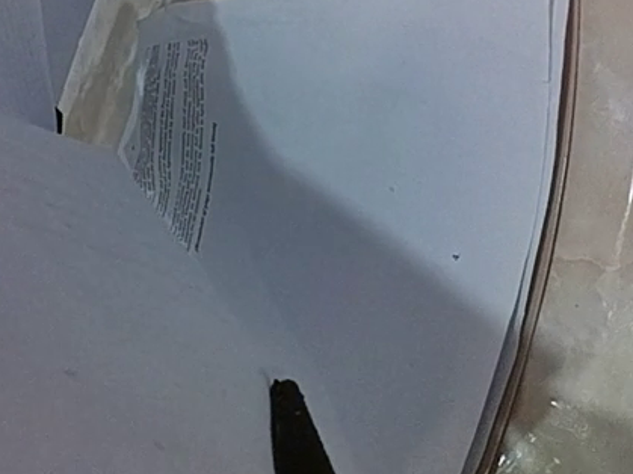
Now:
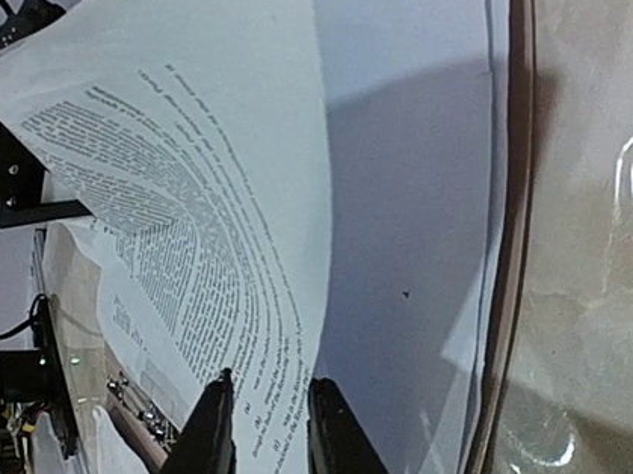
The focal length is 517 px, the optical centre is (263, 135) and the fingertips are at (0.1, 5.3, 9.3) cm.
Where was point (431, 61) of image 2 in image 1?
[493, 65]
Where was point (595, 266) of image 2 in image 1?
[614, 239]
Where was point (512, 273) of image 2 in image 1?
[547, 245]
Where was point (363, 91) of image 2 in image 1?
[424, 80]
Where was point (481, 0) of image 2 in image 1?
[545, 25]
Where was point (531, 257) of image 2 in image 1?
[562, 229]
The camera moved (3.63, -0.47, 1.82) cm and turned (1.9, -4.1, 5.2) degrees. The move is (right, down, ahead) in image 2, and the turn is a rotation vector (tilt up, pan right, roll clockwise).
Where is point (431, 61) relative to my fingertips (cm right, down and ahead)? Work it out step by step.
Same point in image 1: (493, 65)
Lens distortion: too large to triangulate
Depth ≈ 13.0 cm
Right of the camera ≈ 4.4 cm
Down from the camera ≈ -2.0 cm
From the fingertips = (right, down, depth) − fingertips = (4.4, -2.0, 13.0) − (0.1, 5.3, 9.3) = (4.3, -7.3, 3.7) cm
Would closing now pinch that exact spot? no
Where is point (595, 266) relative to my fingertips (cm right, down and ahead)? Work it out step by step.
Same point in image 1: (614, 239)
Lens distortion: too large to triangulate
Depth ≈ 8.9 cm
Right of the camera ≈ 6.9 cm
Down from the camera ≈ 2.7 cm
From the fingertips = (right, down, depth) − fingertips = (6.9, 2.7, 8.9) − (0.1, 5.3, 9.3) = (6.8, -2.6, -0.4) cm
Would closing now pinch that exact spot? no
